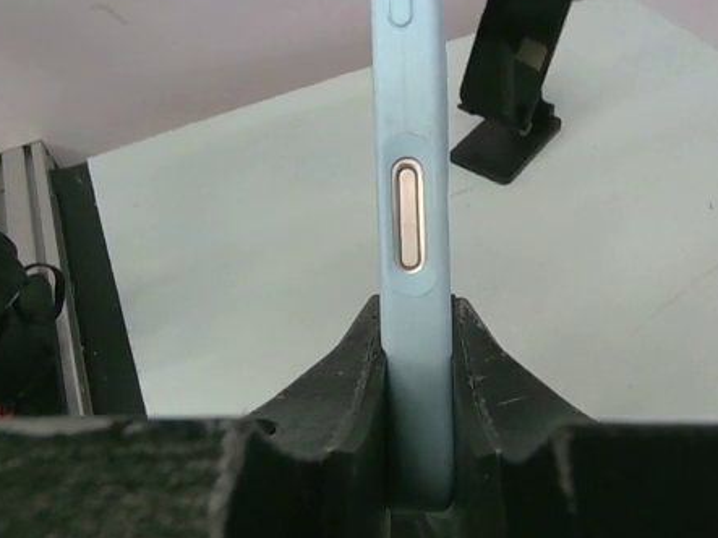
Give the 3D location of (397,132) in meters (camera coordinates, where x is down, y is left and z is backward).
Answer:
(-0.022, -0.006, -0.102)

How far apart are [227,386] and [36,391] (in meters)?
0.136

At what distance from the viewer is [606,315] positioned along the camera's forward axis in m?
0.480

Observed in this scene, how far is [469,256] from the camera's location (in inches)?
21.13

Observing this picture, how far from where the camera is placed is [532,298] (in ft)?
1.636

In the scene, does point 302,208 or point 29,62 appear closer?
point 302,208

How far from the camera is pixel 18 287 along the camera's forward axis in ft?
1.440

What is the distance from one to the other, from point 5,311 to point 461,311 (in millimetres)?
407

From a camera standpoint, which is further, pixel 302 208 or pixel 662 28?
pixel 662 28

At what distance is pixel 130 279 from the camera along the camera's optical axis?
0.566 metres

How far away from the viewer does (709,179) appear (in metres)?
0.561

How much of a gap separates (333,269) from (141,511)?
1.681 feet

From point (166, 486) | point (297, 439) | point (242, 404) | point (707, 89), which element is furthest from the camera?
point (707, 89)

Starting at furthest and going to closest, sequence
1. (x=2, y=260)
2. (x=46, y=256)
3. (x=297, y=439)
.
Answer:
(x=46, y=256) → (x=2, y=260) → (x=297, y=439)

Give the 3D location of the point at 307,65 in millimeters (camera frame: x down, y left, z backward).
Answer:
(-248, 62, -772)

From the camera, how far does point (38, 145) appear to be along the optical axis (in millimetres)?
714

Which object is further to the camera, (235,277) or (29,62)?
(29,62)

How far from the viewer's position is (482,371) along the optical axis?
9.6cm

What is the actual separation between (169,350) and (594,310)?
0.333 metres

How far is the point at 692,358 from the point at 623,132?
270 millimetres

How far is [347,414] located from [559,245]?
48.4cm

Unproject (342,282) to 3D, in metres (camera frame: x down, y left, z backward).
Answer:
(0.011, 0.012, -0.535)

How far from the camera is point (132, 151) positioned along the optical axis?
0.686 metres
